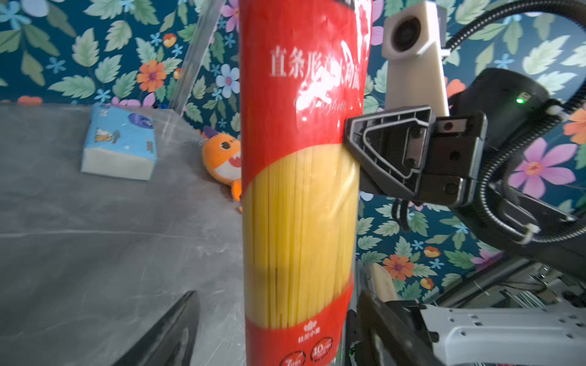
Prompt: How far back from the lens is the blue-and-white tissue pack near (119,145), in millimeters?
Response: I'd say 341 millimeters.

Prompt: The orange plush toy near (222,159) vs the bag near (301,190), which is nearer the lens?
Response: Pretty sure it's the bag.

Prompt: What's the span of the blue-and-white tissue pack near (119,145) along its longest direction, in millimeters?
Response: 134 millimeters, roughly.

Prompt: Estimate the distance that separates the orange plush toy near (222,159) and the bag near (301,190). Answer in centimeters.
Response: 39.3 centimeters or so.

